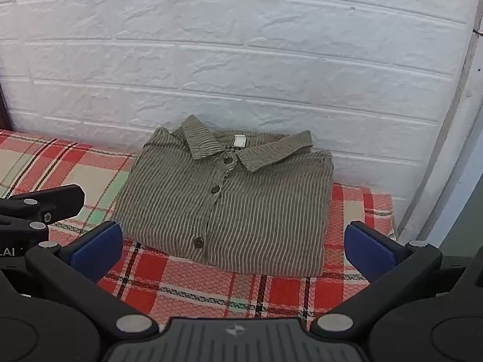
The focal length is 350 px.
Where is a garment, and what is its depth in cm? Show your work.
Location: (238, 201)
Opposite edges: (126, 182), (327, 208)
Size in pixels = sqrt((327 - 126)**2 + (208 - 182)**2) = 203 px
True size ~ 23.4 cm
Distance from the camera = focal length * true size / size in pixels = 350 * 23.4 / 203 = 40.3 cm
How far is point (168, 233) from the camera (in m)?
0.353
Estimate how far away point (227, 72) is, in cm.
46.6
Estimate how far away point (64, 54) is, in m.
0.489
